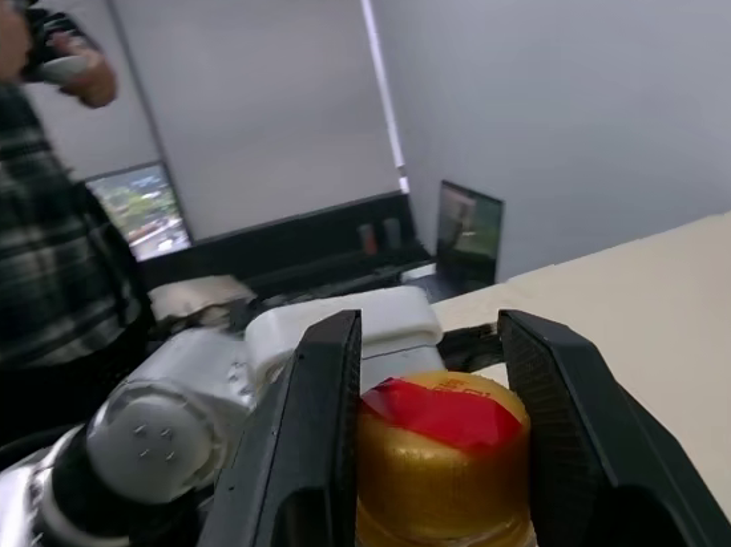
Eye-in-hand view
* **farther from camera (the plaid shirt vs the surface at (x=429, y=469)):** The plaid shirt.
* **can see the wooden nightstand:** Nope.
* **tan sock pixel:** No tan sock in this image.
